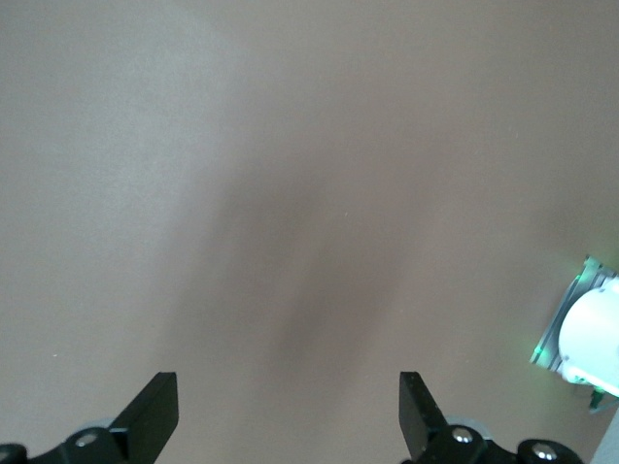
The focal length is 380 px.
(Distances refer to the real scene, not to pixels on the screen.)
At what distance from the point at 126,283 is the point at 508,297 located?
52.2 cm

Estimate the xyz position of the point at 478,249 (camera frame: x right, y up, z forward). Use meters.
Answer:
(0.240, -0.026, 0.530)

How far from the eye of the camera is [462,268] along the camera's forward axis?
52.6 centimetres

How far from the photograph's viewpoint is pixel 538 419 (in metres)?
0.62

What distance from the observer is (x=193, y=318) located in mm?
430

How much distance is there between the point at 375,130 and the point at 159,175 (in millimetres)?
253

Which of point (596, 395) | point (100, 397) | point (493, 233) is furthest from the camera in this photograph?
point (596, 395)

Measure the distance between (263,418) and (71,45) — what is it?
462 mm

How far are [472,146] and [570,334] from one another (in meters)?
0.34

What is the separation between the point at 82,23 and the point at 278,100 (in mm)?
196

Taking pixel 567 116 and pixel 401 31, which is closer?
pixel 401 31

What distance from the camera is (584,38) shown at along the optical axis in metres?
0.52

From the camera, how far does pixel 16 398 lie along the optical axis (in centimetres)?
39.0

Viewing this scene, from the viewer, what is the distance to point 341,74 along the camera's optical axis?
0.43 metres

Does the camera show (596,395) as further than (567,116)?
Yes

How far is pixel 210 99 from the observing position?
397 mm

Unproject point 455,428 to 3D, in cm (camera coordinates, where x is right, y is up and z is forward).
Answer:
(4.2, -5.6, 10.6)

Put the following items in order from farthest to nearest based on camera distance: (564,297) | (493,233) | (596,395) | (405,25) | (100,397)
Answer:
(596,395), (564,297), (493,233), (405,25), (100,397)

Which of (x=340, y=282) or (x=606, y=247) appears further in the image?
(x=606, y=247)

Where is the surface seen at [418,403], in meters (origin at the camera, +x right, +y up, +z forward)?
(0.036, -0.056, 0.122)

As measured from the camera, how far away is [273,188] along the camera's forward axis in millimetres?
432

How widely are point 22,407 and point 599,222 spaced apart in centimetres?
81.1

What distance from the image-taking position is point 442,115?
0.48 m
